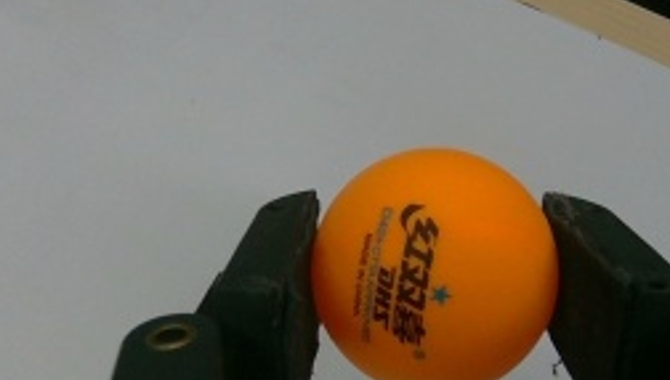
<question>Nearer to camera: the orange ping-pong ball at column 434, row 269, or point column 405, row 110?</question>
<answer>The orange ping-pong ball at column 434, row 269</answer>
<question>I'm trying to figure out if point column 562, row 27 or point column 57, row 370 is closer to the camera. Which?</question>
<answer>Point column 57, row 370</answer>
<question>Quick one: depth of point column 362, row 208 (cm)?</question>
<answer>7.6 centimeters</answer>
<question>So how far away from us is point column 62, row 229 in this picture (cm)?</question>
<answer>27.3 centimeters</answer>
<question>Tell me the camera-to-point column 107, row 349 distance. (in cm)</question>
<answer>24.4 centimeters</answer>
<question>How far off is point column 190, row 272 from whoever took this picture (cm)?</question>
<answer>26.6 centimeters</answer>
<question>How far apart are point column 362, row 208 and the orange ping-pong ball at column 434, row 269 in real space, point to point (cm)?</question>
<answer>1.3 centimeters</answer>
